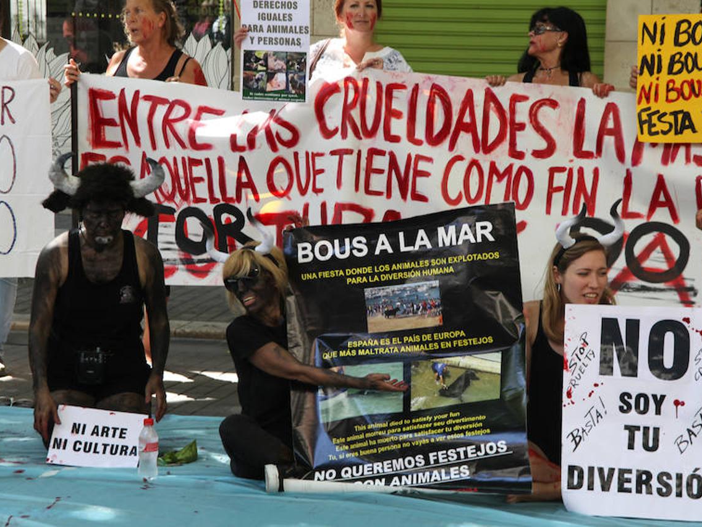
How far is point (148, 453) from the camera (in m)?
4.71
